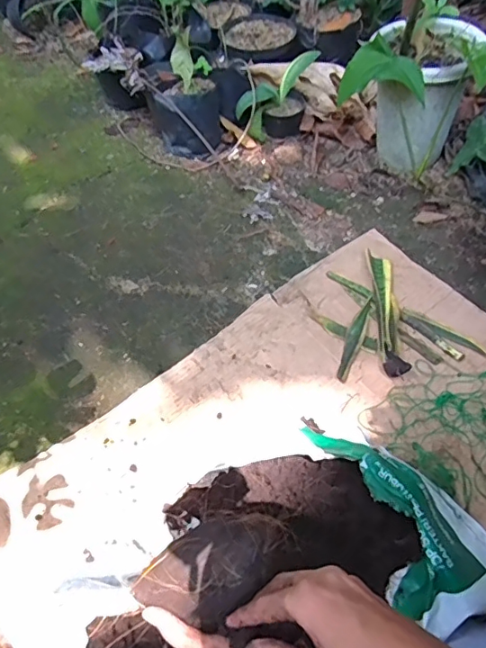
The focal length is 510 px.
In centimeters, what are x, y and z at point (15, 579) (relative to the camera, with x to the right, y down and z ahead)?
(-27.4, 30.8, 61.3)

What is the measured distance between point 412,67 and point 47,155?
0.781m

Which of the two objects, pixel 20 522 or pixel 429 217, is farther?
pixel 429 217

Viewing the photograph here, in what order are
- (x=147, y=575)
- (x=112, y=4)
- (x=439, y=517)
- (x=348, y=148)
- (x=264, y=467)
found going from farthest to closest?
(x=112, y=4) → (x=348, y=148) → (x=264, y=467) → (x=439, y=517) → (x=147, y=575)

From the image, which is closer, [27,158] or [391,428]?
[391,428]

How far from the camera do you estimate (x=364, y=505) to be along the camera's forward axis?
0.603 m

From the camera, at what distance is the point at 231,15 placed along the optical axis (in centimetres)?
128.1

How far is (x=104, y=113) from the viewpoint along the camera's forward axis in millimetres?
1231

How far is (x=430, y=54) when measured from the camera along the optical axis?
2.835 feet

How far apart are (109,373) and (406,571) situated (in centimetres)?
49.7

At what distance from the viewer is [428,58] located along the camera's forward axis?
86.7 cm

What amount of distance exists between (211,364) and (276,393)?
112mm

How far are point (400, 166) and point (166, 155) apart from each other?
49.0 cm

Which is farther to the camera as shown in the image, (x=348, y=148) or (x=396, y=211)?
(x=348, y=148)

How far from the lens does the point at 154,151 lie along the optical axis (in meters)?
1.117

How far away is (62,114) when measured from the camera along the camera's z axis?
124.4cm

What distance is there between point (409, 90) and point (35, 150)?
2.644ft

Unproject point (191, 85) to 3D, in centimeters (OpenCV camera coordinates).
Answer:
(-10.5, -48.5, 103.6)

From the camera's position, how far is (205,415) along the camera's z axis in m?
0.737

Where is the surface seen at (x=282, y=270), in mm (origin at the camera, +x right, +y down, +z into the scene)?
(68, -93, 887)

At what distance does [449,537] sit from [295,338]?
1.135 ft

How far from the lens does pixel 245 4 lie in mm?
1293

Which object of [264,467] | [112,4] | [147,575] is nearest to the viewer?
[147,575]
